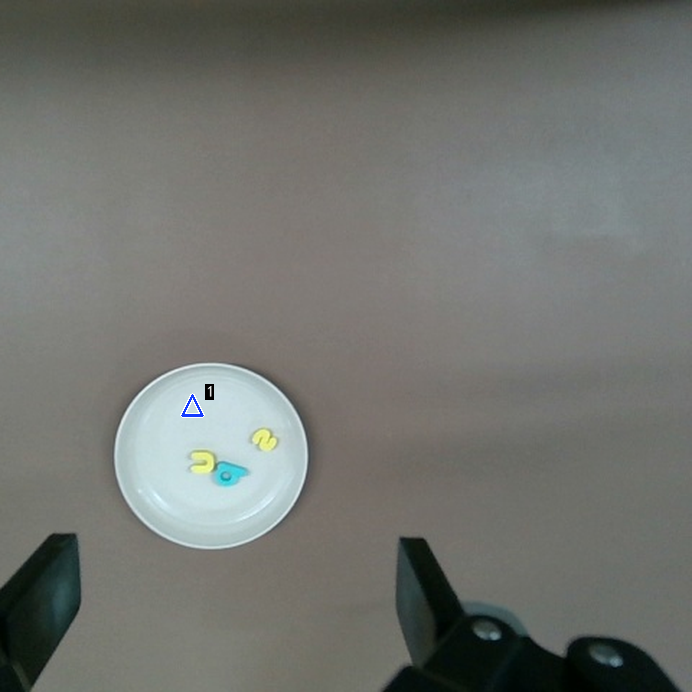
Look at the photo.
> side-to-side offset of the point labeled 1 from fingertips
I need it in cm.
7.8 centimeters to the left
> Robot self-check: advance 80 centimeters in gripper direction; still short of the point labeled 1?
No
